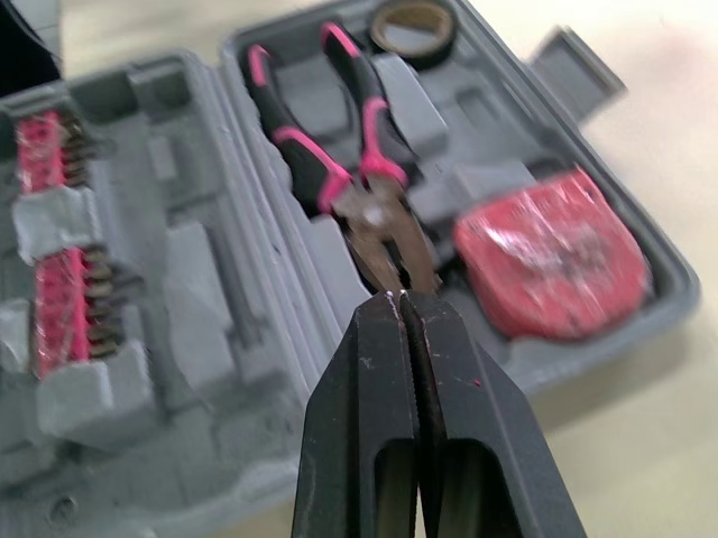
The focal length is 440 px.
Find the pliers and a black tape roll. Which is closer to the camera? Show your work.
Pliers: pixel (373, 212), depth ~ 16.8 cm
Black tape roll: pixel (432, 17), depth ~ 21.8 cm
Comparison: 16.8 < 21.8
Answer: pliers
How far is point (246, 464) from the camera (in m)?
0.131
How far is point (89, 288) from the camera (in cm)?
16.4
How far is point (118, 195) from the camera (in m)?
0.189
